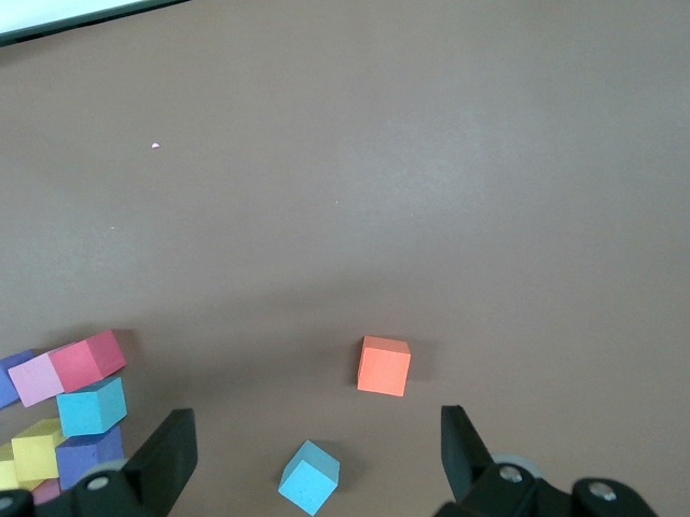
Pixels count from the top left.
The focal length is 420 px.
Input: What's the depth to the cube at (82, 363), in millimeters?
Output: 566 millimeters
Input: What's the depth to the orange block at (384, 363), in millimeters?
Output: 550 millimeters
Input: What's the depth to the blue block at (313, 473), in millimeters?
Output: 567 millimeters
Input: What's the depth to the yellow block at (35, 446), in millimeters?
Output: 587 millimeters
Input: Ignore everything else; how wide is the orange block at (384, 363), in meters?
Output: 0.062 meters
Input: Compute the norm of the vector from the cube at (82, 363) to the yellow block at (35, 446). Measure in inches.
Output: 5.9 inches
